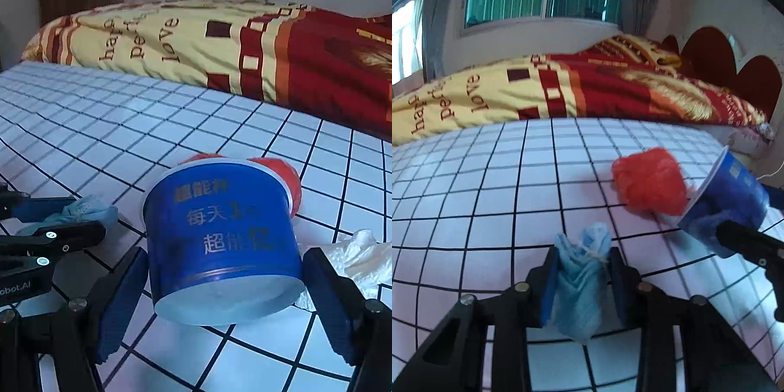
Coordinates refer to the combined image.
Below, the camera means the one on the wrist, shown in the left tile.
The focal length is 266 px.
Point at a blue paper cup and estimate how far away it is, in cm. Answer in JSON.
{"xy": [222, 225], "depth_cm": 10.0}
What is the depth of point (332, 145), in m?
0.30
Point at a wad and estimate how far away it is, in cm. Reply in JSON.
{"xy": [88, 208], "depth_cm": 17.3}
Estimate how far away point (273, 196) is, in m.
0.12
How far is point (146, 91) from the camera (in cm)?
40.1
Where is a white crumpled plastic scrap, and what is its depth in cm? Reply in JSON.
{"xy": [364, 255], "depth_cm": 13.6}
